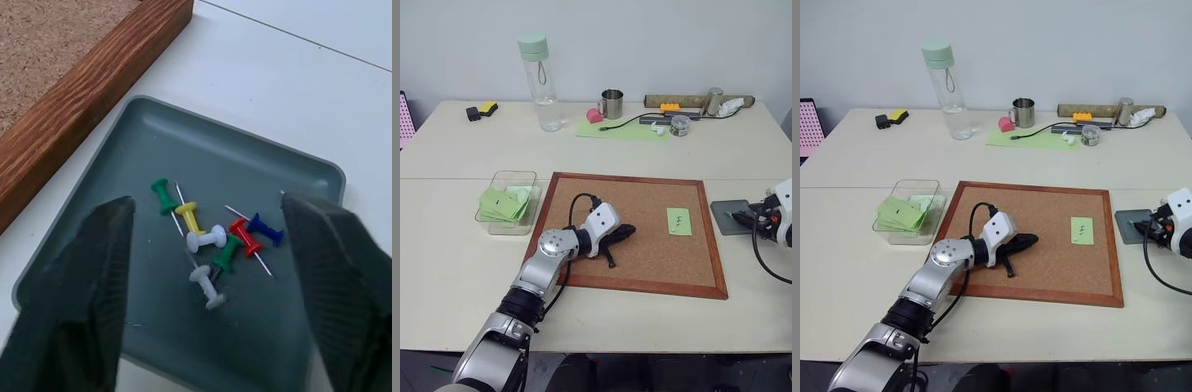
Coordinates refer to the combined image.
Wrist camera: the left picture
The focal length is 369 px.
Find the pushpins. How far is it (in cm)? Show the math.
Position in the image: (216, 239)
Opposite edges: (186, 242), (226, 235)
Size in pixels = √((226 - 186)² + (242 - 235)²) = 41 px
Physical size ≈ 1.5 cm
Distance from the camera = focal length · physical size / size in pixels = 369 · 1.5 / 41 = 13.5 cm
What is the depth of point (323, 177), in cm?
14.8
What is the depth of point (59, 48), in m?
0.160
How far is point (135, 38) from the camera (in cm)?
16.4
